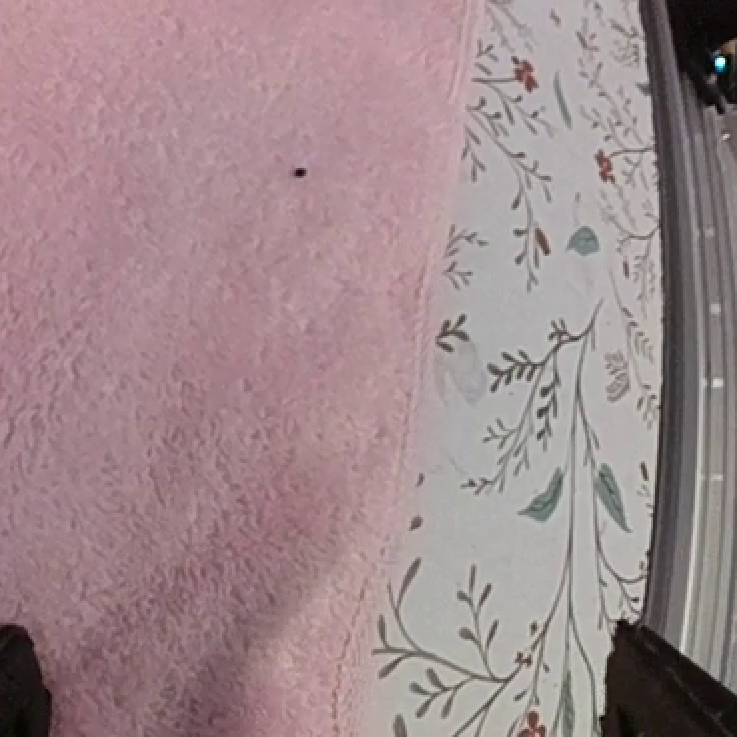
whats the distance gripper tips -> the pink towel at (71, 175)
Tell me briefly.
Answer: 0.094 m away.
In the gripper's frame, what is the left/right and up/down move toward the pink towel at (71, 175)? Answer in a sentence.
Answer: Move the gripper 0.046 m to the left and 0.062 m up.
